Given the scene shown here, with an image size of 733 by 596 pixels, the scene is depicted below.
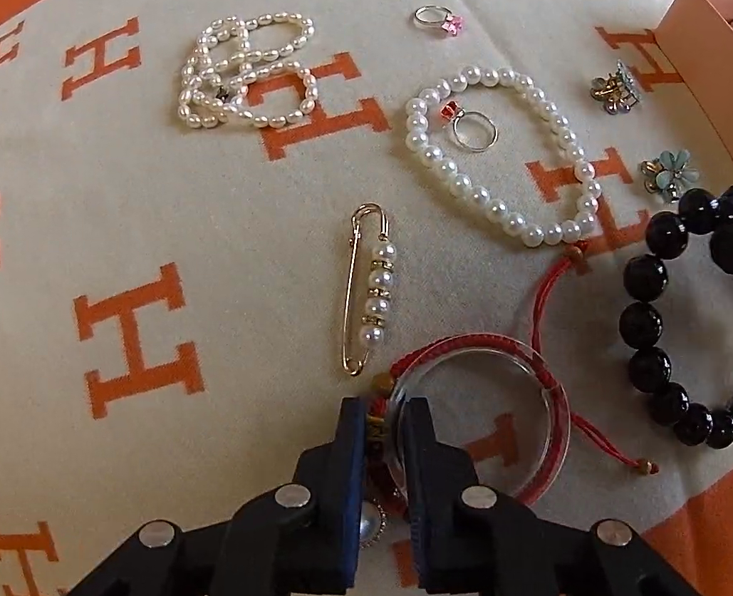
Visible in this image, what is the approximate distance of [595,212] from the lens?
5.68 inches

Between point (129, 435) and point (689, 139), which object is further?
point (689, 139)

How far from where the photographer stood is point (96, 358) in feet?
0.43

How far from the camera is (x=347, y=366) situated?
0.13 m

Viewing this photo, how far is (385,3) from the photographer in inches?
6.65

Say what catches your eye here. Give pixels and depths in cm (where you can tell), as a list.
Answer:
- pearl bracelet (434, 156)
- pearl strand (243, 73)
- pin brooch (368, 290): 13.6 cm
- clear bangle (550, 411)

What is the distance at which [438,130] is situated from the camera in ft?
0.50

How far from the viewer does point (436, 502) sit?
7.6 cm

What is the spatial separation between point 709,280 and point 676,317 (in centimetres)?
2.8

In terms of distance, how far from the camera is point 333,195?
145 mm

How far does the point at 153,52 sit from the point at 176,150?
65mm

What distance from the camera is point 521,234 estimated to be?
142 mm

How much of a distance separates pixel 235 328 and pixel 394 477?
6.7 centimetres

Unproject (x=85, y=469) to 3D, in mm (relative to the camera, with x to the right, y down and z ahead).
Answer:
(-100, 60, 123)

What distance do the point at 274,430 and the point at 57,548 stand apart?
0.11m

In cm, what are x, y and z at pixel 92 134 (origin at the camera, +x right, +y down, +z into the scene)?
(-11.9, -7.1, 15.3)

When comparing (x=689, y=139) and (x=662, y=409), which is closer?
(x=662, y=409)
